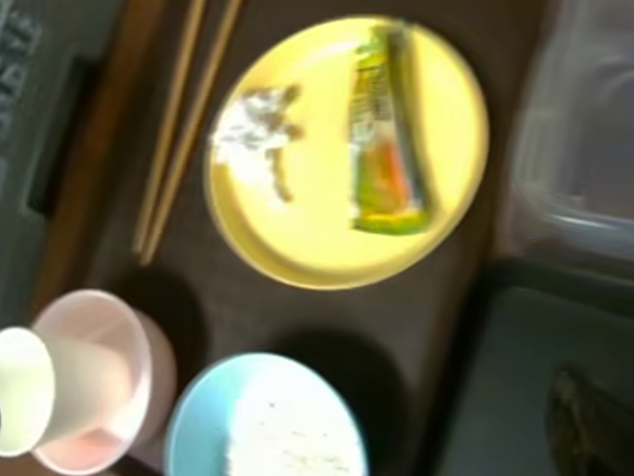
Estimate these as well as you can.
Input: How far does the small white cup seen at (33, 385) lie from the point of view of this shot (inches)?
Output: It's 12.8 inches away.
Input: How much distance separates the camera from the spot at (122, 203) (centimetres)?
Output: Close to 44.0 centimetres.
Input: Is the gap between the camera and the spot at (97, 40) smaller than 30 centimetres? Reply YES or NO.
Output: NO
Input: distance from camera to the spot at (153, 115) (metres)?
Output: Depth: 0.445 metres.
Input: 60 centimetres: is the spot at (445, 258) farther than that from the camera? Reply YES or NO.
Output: NO
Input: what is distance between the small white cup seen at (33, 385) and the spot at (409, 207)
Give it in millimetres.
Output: Roughly 251 millimetres.
